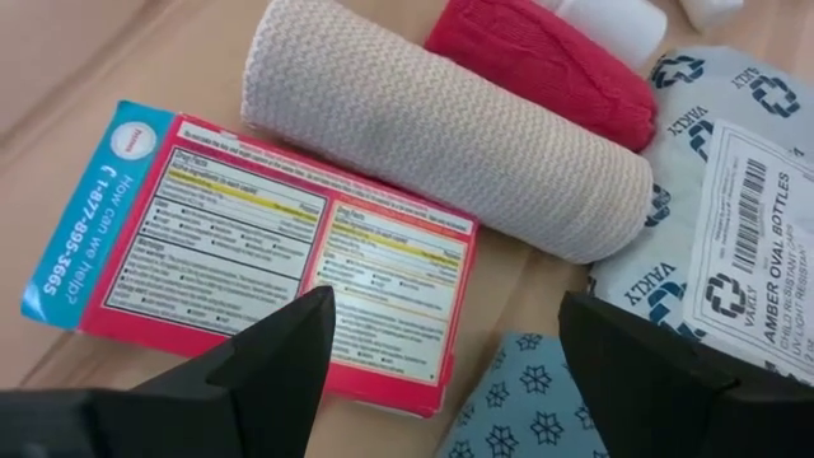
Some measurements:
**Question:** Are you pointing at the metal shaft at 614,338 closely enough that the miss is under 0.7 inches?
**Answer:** I don't see any metal shaft in this image.

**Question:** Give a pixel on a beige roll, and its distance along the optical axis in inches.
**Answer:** 445,129, 6 inches

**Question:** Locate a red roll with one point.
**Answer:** 547,57

